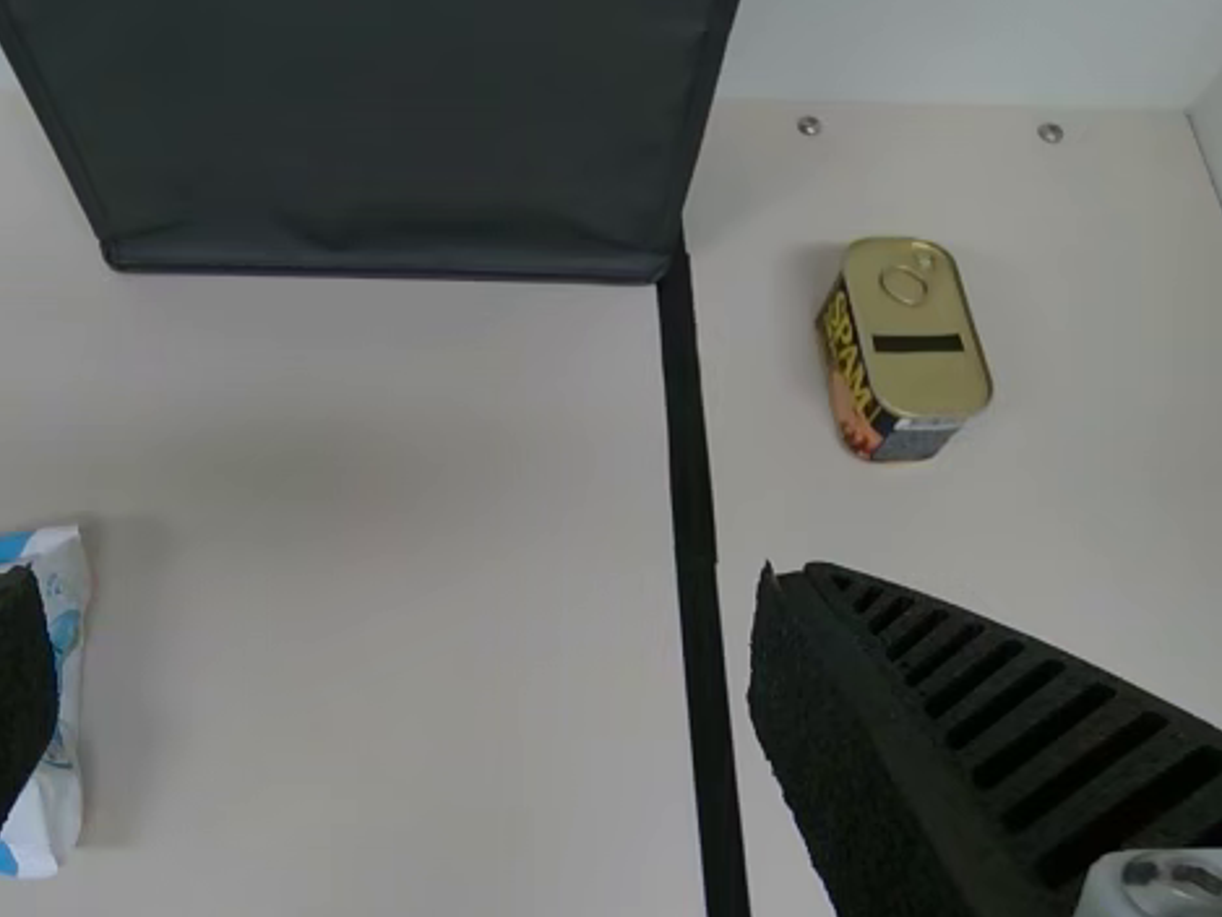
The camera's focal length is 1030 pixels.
From the camera's view, a person staring at the black strip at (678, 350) hears 'look at the wet wipes pack'. Which way do they turn, right or left?
Left

Setting something down next to the black strip but not between the wet wipes pack and the black strip, which side of the black strip should it go, left or right?
Right

